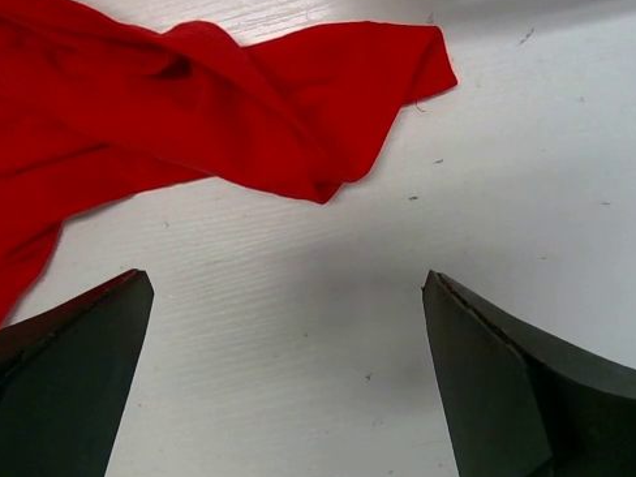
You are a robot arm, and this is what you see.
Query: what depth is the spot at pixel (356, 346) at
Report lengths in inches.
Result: 10.8 in
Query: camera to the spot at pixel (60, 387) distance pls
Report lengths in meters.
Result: 0.096 m
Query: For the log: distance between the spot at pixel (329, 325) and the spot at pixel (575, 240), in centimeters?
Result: 13.3 cm
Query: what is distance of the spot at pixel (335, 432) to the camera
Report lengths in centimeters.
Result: 28.3 cm
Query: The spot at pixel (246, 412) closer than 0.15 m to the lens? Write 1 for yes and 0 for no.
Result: 0
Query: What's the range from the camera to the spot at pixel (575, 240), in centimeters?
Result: 25.9 cm
